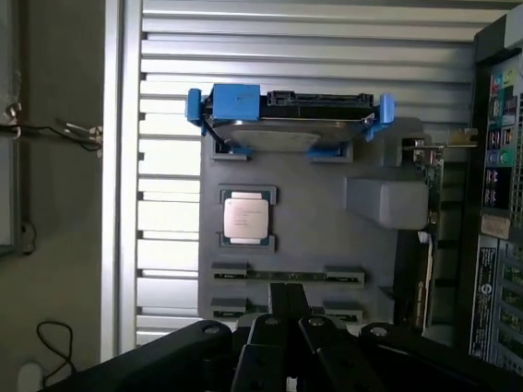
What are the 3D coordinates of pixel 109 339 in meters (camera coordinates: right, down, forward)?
(-0.157, 0.149, 0.373)

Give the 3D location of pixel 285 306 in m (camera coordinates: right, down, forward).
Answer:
(0.008, 0.039, 0.129)

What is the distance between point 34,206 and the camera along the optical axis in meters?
1.198

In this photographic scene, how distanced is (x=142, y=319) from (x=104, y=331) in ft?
0.139

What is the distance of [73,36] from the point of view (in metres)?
1.155

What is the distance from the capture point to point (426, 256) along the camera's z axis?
0.284 m

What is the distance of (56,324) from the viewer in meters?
1.225

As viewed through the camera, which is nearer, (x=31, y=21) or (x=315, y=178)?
(x=315, y=178)

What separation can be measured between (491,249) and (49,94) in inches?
50.71

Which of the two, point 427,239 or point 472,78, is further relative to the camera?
point 472,78

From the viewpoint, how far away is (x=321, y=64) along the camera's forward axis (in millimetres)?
358

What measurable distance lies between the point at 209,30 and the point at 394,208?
25.9 centimetres

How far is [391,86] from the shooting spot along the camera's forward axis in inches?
14.08

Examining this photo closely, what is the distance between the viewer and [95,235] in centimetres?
120.0

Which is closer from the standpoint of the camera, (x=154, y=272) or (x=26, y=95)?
(x=154, y=272)

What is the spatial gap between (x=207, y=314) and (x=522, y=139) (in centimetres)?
32.2

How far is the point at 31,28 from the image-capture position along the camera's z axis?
1.156m

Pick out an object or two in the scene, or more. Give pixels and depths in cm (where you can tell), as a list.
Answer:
- silver hard drive [286, 122]: 21.0 cm
- loose processor chip [246, 218]: 34.4 cm
- grey fixture [343, 274]: 34.1 cm
- ram [286, 275]
- green expansion card [429, 242]: 28.4 cm
